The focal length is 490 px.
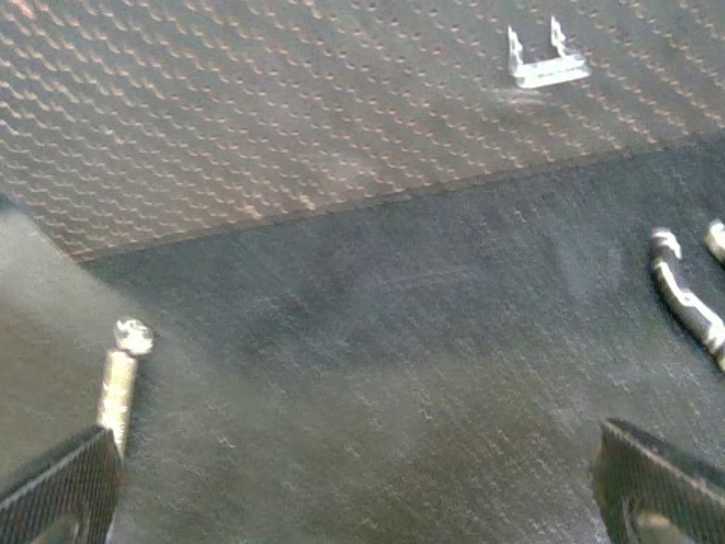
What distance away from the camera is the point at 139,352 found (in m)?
0.387

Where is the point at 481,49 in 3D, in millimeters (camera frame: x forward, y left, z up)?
(340, -82, 154)

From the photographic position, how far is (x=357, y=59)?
34.2 centimetres

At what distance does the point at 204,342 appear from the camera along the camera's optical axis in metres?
0.383

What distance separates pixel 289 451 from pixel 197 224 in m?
0.228

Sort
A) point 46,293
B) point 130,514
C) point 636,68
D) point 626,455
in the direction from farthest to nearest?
point 46,293, point 636,68, point 130,514, point 626,455

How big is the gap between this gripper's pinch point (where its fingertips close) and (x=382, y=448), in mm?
229

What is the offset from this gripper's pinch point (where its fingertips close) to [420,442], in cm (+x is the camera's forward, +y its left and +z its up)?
(21.3, -4.0, -7.1)

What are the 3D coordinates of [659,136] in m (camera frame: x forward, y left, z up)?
(0.400, -0.239, 0.109)

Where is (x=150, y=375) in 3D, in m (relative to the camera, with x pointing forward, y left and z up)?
(0.373, 0.165, -0.081)

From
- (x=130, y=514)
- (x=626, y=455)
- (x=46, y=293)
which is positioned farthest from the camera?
(x=46, y=293)

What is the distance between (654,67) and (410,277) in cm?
23.1

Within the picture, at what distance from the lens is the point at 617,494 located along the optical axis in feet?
0.285

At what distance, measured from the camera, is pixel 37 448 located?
35.2 cm

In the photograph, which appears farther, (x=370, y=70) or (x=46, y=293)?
(x=46, y=293)

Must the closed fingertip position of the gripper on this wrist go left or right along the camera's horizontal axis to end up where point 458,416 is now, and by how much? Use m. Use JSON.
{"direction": "right", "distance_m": 0.065}

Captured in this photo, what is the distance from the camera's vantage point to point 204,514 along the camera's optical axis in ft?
0.999

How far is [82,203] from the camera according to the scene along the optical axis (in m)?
0.420

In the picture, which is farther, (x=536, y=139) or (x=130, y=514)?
(x=536, y=139)

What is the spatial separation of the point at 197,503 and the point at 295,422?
0.080 m

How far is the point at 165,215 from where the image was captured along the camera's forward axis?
0.433m

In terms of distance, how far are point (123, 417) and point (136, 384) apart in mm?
27

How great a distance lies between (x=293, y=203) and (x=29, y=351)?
262mm

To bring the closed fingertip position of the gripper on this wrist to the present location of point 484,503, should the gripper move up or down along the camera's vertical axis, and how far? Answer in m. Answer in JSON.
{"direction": "down", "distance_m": 0.098}

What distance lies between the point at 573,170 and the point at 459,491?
0.280 metres

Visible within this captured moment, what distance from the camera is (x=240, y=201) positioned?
429 millimetres

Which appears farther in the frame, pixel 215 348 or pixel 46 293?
pixel 46 293
